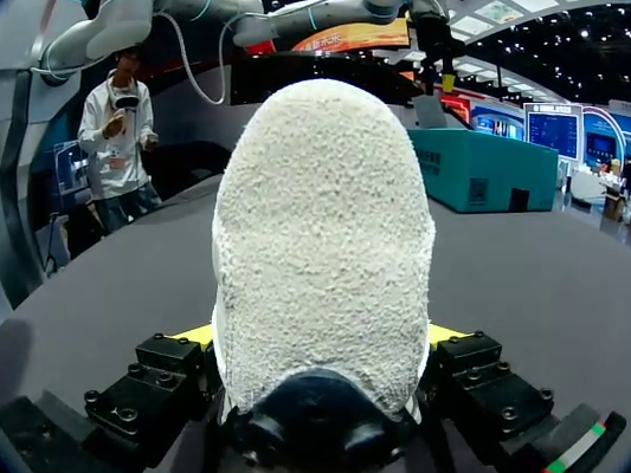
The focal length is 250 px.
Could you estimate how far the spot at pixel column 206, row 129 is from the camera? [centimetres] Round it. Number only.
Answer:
238
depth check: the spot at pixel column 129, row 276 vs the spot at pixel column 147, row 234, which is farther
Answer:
spot at pixel column 147, row 234
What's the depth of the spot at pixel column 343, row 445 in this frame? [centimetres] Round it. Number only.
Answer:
4
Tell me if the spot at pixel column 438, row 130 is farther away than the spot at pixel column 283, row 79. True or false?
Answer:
False
